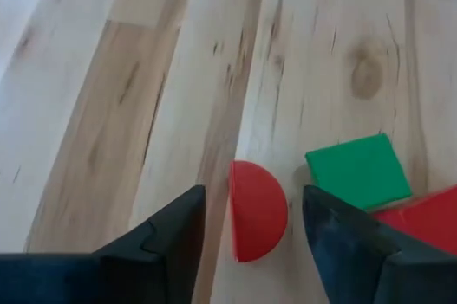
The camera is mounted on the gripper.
What's the grasp width for the small red half-round block at x=257, y=197?
2.0 centimeters.
distance from camera to the green block at x=355, y=166?
12.0 centimeters.
Guess how far the small red half-round block at x=257, y=197 is from the lens.
10.1 centimeters.
